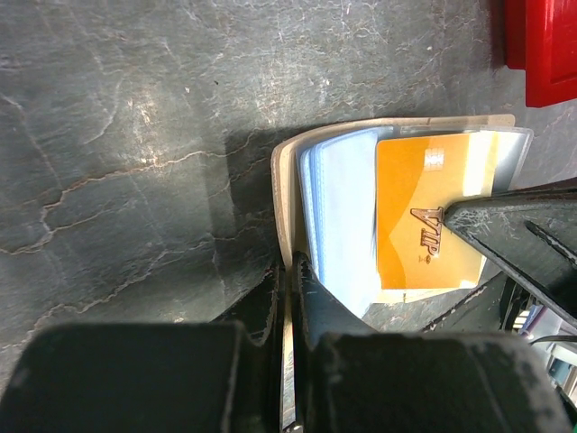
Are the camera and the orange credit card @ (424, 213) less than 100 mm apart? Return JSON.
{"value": false}
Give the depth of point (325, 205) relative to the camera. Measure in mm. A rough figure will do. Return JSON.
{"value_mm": 131}
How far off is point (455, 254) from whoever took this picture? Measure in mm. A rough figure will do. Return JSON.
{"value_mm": 178}
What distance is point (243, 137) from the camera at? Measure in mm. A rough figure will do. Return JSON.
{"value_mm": 123}
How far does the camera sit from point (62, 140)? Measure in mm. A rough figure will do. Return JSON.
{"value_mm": 90}
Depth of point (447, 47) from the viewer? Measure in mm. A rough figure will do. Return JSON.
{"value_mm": 182}
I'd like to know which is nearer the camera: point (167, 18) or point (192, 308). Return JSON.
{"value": "point (167, 18)"}
